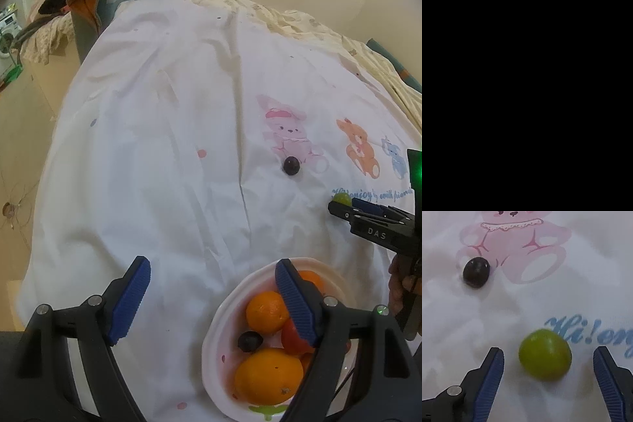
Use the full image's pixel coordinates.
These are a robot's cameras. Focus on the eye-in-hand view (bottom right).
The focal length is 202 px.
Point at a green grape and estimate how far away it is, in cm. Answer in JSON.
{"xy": [544, 359], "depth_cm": 11.1}
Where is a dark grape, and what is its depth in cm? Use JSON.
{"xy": [476, 271], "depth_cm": 15.9}
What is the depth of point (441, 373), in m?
0.135
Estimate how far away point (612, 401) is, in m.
0.075
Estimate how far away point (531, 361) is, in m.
0.114
